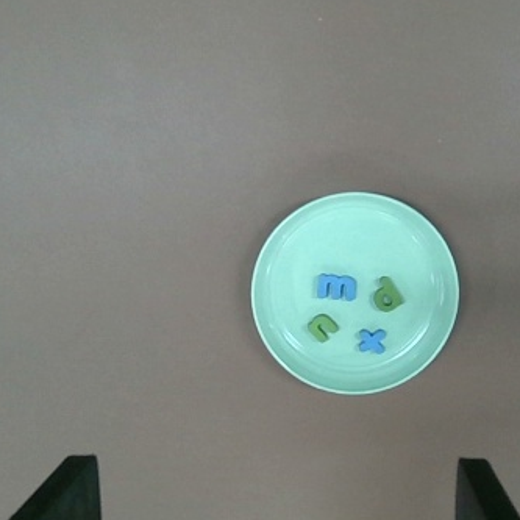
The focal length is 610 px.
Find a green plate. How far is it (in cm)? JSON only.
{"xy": [353, 280], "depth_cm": 60.3}
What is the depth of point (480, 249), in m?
0.602
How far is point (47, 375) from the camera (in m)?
0.632
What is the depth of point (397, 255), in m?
0.599
